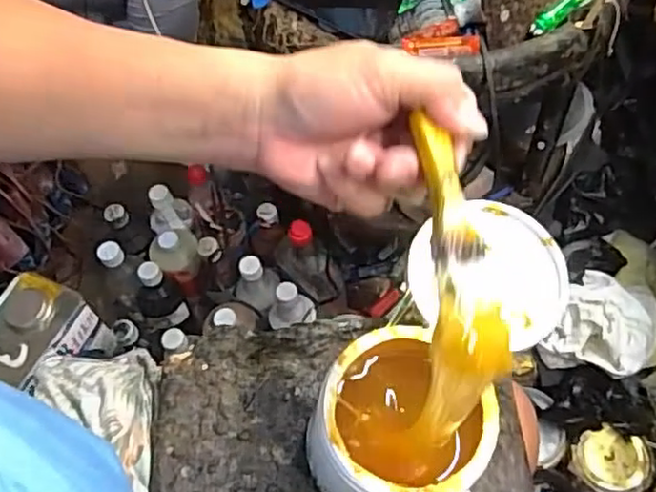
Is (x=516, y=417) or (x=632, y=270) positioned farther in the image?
(x=632, y=270)

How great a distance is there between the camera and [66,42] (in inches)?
13.62

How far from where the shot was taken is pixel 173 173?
121.4 centimetres

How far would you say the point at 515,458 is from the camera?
0.459m

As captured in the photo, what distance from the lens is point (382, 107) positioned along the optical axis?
314 mm

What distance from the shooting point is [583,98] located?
83.6 cm

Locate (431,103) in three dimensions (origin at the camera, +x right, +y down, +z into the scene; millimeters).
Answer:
(50, -68, 305)

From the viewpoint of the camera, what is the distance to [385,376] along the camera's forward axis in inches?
16.42

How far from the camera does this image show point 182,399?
1.478 ft

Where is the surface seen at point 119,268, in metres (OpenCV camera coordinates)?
(-0.303, 0.032, 0.952)

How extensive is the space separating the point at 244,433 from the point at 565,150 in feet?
1.890

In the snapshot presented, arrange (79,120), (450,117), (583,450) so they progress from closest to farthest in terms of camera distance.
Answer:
(450,117), (79,120), (583,450)

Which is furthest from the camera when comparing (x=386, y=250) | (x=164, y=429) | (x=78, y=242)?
(x=78, y=242)

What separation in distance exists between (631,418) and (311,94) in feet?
2.252

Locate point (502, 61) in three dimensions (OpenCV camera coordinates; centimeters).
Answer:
(15.4, -16.4, 56.1)

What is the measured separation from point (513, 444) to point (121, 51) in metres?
0.366

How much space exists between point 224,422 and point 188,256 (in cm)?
56.1

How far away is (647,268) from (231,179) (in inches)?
25.04

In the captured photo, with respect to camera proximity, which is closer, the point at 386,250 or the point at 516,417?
the point at 516,417

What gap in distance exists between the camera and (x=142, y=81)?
33.8cm

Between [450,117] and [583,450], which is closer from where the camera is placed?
[450,117]

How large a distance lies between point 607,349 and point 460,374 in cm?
59.0

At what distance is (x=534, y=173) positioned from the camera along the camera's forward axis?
726 mm
